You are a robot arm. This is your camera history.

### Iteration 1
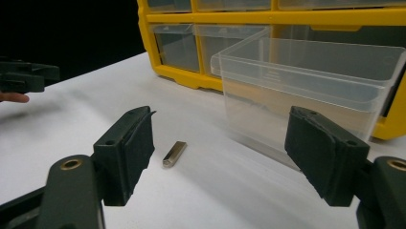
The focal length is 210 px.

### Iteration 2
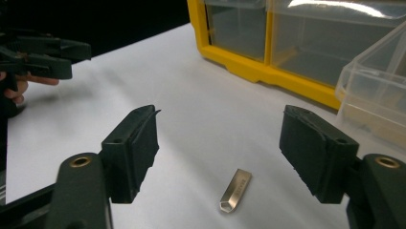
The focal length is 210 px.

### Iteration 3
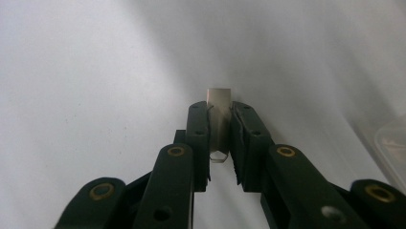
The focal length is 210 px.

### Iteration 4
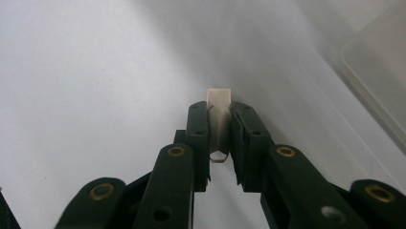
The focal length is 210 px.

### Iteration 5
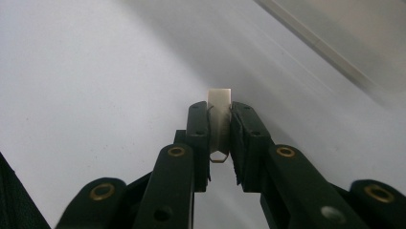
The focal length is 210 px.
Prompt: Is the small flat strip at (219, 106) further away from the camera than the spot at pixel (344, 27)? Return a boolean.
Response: False

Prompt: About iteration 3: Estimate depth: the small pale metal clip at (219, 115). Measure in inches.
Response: About 4.0 inches.

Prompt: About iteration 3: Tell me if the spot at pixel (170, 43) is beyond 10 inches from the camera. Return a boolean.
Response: False

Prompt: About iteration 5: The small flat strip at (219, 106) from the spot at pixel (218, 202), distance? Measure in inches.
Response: About 2.6 inches.

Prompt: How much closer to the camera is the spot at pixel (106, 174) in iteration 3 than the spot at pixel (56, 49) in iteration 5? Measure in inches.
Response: 1.5 inches.

